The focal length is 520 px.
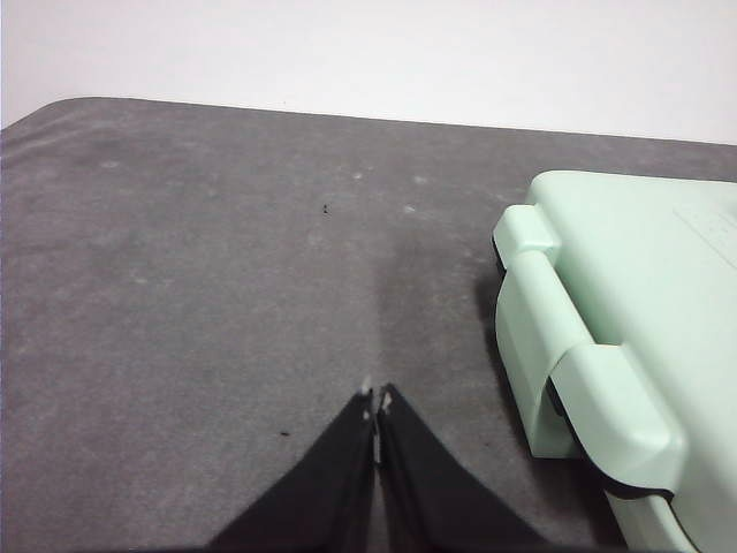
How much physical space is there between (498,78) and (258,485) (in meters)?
0.593

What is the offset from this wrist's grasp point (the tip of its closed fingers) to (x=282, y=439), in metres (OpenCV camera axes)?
(-0.046, 0.047, 0.124)

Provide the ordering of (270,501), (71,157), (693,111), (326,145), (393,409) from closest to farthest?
(270,501) < (393,409) < (71,157) < (326,145) < (693,111)

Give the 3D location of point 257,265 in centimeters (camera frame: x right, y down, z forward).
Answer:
(-8.5, -0.8, 36.9)

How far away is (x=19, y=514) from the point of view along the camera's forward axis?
20.6 cm

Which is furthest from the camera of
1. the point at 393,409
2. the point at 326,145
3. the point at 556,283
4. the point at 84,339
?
the point at 326,145

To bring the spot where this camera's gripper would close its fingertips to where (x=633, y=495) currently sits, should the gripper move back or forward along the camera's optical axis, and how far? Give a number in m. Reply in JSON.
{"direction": "forward", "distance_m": 0.057}

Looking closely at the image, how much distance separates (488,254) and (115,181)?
1.078 ft

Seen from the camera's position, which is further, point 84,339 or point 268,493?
point 84,339

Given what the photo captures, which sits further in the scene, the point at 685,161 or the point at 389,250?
the point at 685,161

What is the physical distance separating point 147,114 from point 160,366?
0.447 m

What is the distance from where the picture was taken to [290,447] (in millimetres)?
244

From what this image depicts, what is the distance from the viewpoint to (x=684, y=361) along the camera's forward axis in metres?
0.188

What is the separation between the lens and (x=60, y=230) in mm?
385

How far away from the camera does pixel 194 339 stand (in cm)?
30.0

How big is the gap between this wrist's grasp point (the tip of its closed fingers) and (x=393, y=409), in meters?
0.018

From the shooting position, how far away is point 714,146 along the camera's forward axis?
0.705m

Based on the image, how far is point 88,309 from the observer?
1.031ft

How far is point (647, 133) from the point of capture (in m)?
0.714

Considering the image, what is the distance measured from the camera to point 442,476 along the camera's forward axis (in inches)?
3.18

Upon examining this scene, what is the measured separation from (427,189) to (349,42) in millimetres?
248

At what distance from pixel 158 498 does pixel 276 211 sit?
0.269 metres

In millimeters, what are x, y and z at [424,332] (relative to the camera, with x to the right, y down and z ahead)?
(29, 34, 324)

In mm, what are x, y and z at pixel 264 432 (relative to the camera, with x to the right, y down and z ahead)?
(-54, 74, 250)

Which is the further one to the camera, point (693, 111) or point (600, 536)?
point (693, 111)

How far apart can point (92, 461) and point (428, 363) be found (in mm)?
172

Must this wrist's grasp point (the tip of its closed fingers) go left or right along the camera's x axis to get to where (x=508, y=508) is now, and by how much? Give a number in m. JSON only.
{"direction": "right", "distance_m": 0.018}
